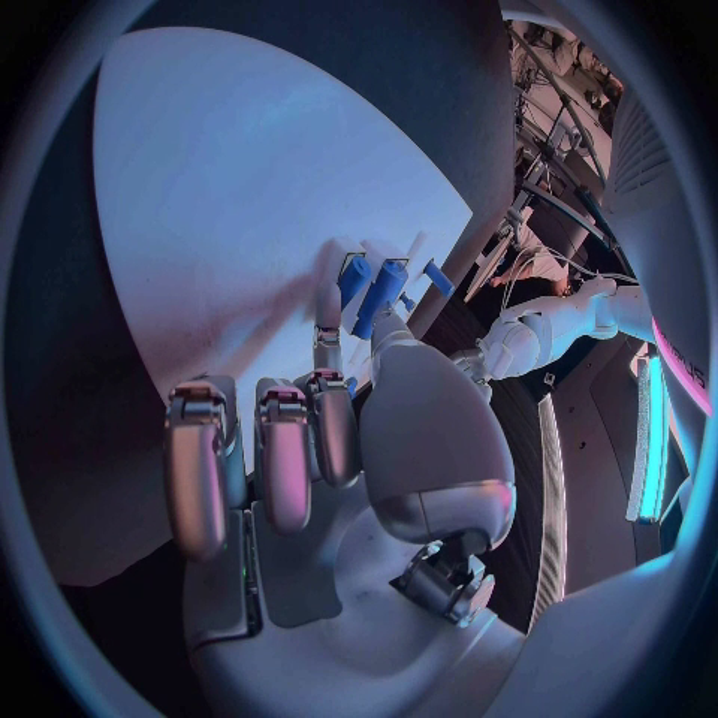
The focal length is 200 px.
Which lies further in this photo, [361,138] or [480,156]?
[480,156]

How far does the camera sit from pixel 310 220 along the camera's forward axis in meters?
0.10

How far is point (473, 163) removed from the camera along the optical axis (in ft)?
0.55

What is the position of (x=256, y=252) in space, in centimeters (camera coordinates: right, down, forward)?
(-4.7, -4.1, 8.5)

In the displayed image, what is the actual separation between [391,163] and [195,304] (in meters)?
0.13

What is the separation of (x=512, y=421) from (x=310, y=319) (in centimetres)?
219.2

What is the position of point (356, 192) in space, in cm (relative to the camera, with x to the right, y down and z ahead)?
(0.2, -7.8, 10.3)

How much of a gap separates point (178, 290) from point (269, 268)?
0.05 metres

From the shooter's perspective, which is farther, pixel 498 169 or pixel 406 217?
pixel 498 169

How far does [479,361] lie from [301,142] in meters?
0.42

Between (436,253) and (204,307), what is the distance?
10.70 inches

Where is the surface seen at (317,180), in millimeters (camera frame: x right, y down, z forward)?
(-17, -69, 83)

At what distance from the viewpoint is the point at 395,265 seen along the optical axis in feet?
0.48

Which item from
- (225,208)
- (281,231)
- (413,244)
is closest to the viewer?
(225,208)

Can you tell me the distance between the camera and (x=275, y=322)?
5.04 inches

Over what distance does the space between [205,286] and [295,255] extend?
5.0 centimetres

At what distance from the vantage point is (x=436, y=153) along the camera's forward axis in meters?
0.12

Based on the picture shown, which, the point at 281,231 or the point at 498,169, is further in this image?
the point at 498,169

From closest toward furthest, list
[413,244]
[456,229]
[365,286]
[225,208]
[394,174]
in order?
[225,208], [394,174], [365,286], [413,244], [456,229]

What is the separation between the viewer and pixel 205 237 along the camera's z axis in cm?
6.2

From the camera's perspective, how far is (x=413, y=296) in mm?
303

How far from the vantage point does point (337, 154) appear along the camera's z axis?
0.260 feet

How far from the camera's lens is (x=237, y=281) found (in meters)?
0.09
